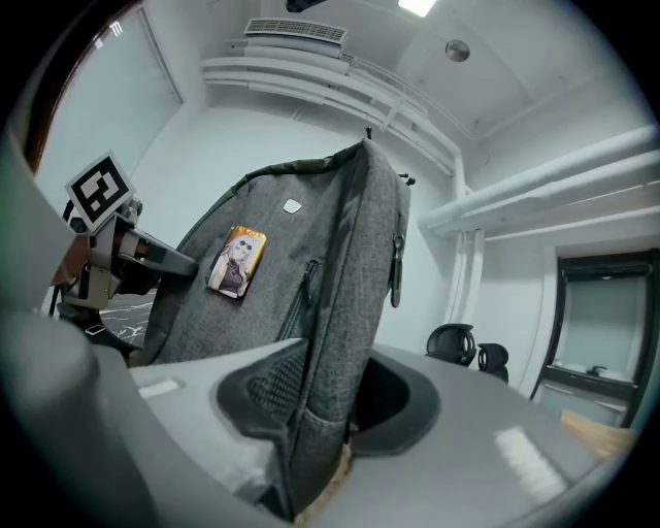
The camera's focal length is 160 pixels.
- what depth is the spot at pixel column 250, row 160 at
Use cm. Reply in plain English.
- About 112.2 centimetres from the camera.
- Assess if the spot at pixel column 231, row 198 is at a larger distance from the camera than the spot at pixel column 459, row 357.
- Nope.
- the spot at pixel column 259, row 159 further from lens than the spot at pixel column 300, row 317
- Yep.
- Where along the depth axis is the spot at pixel column 420, row 260, counting from the camera (cm)? Reply in plain English.
- 146.8 centimetres.
- i need the depth for the spot at pixel column 291, row 199
Use cm. Reply in plain English.
- The camera is 17.9 centimetres from the spot at pixel column 291, row 199.
- Find the real distance, not the image one, between the spot at pixel column 420, row 260 and the spot at pixel column 300, row 317. Use cm. Reply in plain English.
- I get 164.8 centimetres.
- How far is the spot at pixel column 291, row 199 from the spot at pixel column 231, row 198 (cm)? Reply in plain English.
- I'd say 10.6 centimetres.
